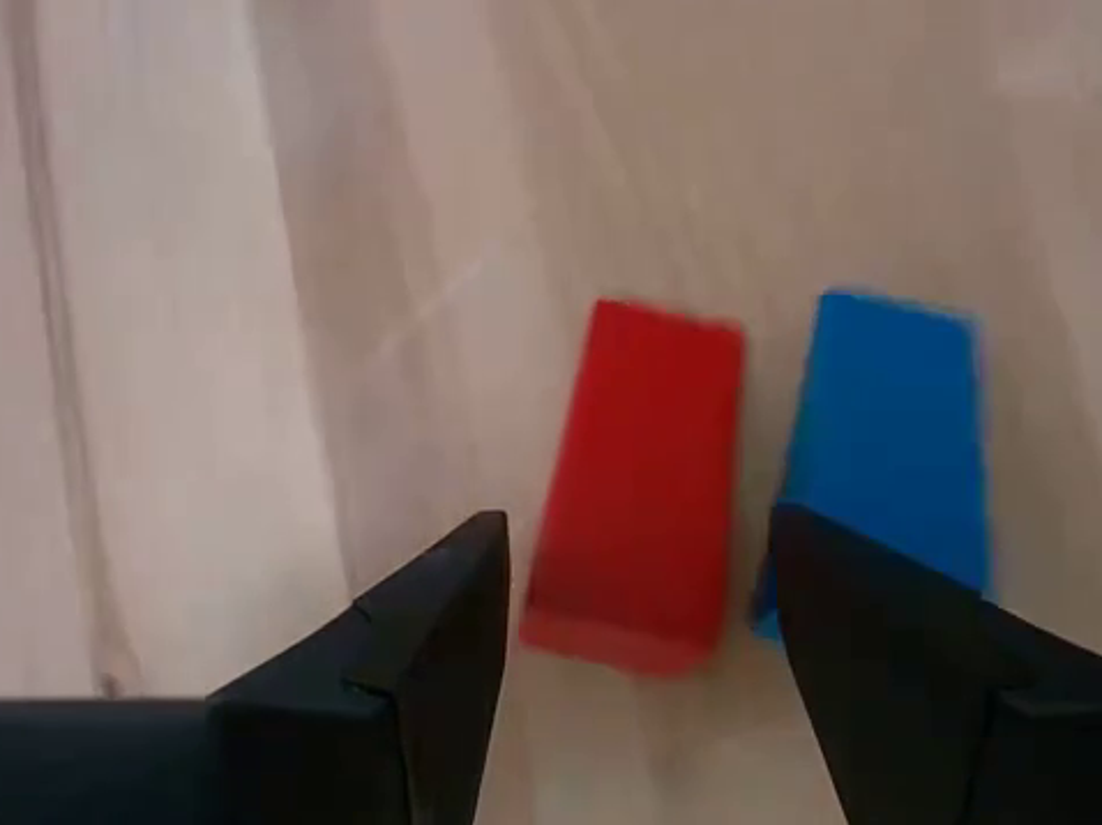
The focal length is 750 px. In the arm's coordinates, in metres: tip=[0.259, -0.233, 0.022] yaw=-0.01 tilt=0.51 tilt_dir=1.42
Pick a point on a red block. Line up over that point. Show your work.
Red block: at (639, 489)
Going straight down, the gripper lands at: (623, 553)
Offset right in the picture ~ 0.004 m
Offset up in the picture ~ 0.010 m
Picture right, in the arm's axes = (cos(yaw), sin(yaw)) = (cos(-0.01), sin(-0.01)) = (1.000, -0.010)
Picture up, in the arm's axes = (-sin(yaw), cos(yaw)) = (0.010, 1.000)
Move = offset right * picture right + offset up * picture up = 0.004 * (1.000, -0.010) + 0.010 * (0.010, 1.000) = (0.004, 0.010) m
New position = tip + move = (0.259, -0.233) + (0.004, 0.010) = (0.263, -0.223) m
Length of the move = sqrt(0.004**2 + 0.010**2) = 0.011 m
Already lined up (within 0.02 m)? 0.011 < 0.02, so yes
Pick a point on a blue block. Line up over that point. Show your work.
Blue block: at (879, 457)
Going straight down, the gripper lands at: (623, 553)
Offset right in the picture ~ 0.042 m
Offset up in the picture ~ 0.015 m
Picture right, in the arm's axes = (cos(yaw), sin(yaw)) = (cos(-0.01), sin(-0.01)) = (1.000, -0.010)
Picture up, in the arm's axes = (-sin(yaw), cos(yaw)) = (0.010, 1.000)
Move = offset right * picture right + offset up * picture up = 0.042 * (1.000, -0.010) + 0.015 * (0.010, 1.000) = (0.042, 0.015) m
New position = tip + move = (0.259, -0.233) + (0.042, 0.015) = (0.301, -0.218) m
Length of the move = sqrt(0.042**2 + 0.015**2) = 0.045 m
Already lined up (within 0.02 m)? 0.045 >= 0.02, so no
